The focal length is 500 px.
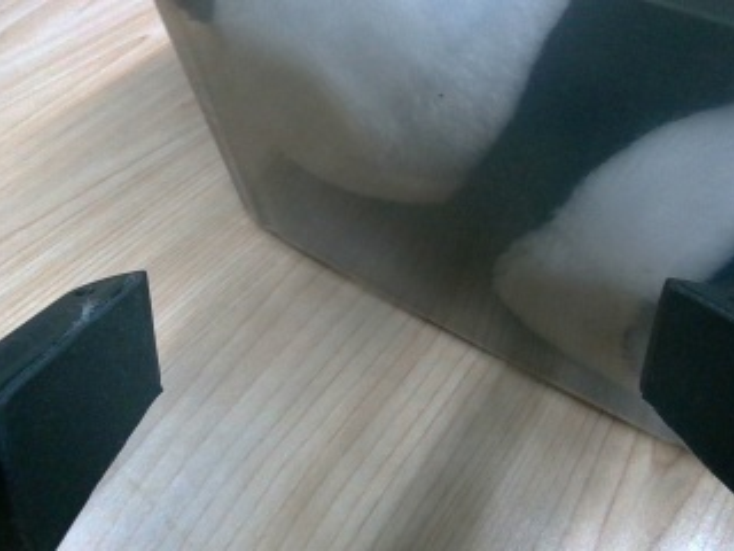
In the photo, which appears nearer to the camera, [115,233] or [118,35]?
[115,233]

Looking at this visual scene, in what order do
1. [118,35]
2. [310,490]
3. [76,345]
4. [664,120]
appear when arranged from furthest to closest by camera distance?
[118,35]
[310,490]
[664,120]
[76,345]

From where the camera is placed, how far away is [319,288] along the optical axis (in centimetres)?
17.3

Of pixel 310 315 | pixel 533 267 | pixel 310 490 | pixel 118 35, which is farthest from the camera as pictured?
pixel 118 35

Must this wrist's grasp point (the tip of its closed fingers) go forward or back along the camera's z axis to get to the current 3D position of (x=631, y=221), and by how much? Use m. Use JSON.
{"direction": "back", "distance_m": 0.026}

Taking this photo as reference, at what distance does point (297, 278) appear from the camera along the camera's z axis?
17.4 centimetres

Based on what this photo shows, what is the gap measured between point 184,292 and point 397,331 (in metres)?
0.074

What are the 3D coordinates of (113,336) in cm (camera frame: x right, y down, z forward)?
(-3.8, 0.9, 7.4)

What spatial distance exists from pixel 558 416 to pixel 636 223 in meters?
0.082

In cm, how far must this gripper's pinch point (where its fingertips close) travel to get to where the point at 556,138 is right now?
4.8

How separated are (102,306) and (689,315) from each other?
0.093m

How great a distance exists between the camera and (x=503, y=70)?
94 millimetres

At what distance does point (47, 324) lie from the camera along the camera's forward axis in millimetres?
65

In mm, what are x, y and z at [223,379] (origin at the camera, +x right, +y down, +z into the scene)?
(-45, 33, 154)

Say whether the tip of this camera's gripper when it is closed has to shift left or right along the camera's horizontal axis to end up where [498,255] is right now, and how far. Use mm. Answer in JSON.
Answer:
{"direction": "right", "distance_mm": 23}

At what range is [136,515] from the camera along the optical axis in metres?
0.133

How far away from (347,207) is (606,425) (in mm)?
101

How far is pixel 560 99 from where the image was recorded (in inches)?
3.64

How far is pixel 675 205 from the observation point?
82 mm

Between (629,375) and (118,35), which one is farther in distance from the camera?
(118,35)

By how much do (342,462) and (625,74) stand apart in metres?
0.116

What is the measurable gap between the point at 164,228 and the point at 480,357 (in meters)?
0.123

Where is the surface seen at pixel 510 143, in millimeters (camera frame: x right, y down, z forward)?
(30, -27, 104)

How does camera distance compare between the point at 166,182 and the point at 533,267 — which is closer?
the point at 533,267

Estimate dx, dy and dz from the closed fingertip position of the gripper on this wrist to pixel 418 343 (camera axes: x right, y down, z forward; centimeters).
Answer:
(1.0, 1.4, 4.8)

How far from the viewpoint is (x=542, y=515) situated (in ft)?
0.446

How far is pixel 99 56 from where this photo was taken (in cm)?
24.2
